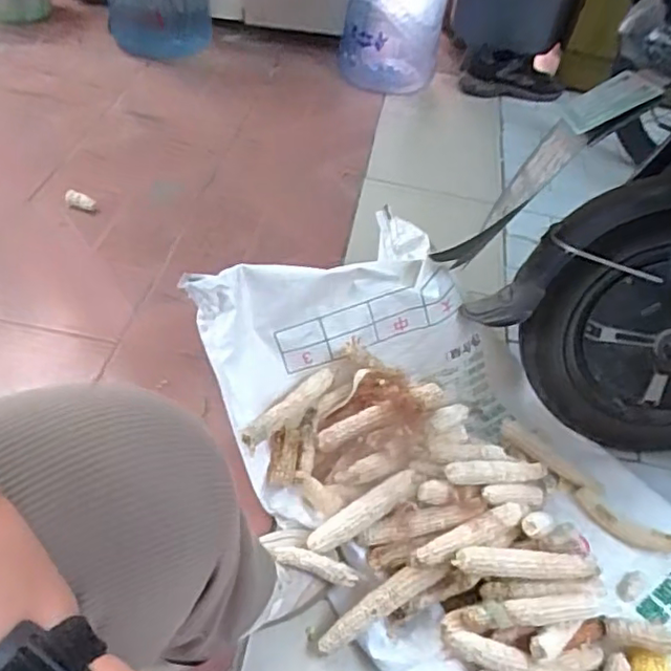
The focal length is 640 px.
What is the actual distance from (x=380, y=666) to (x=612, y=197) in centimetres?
62.0

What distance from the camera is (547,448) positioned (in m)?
0.91

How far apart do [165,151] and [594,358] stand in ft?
3.14

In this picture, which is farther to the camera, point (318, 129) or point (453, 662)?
point (318, 129)

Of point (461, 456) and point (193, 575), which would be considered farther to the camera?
point (461, 456)

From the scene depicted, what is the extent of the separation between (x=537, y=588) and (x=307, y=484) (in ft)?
0.92

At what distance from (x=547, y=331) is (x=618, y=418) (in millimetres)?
180

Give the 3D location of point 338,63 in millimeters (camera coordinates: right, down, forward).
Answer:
(7, -701, 1643)

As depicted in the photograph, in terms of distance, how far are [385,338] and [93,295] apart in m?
0.50

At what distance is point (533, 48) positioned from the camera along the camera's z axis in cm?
169.2

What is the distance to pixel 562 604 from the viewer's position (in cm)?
68.4

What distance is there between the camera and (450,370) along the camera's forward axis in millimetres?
932

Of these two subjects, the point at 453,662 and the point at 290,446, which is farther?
the point at 290,446

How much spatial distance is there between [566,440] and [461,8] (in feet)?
3.65

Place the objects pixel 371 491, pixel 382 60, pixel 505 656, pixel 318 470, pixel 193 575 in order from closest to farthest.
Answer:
pixel 193 575, pixel 505 656, pixel 371 491, pixel 318 470, pixel 382 60

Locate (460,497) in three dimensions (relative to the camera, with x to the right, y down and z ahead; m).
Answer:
(0.143, 0.185, 0.727)

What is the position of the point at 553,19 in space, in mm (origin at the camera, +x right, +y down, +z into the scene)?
(545, -791, 1597)

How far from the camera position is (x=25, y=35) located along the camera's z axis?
1.45 meters

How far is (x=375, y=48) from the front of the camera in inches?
59.61

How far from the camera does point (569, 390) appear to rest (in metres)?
0.91

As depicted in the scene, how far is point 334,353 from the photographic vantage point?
874 mm

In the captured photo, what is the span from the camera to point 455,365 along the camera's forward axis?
93.1cm

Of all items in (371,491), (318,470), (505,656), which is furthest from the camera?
(318,470)
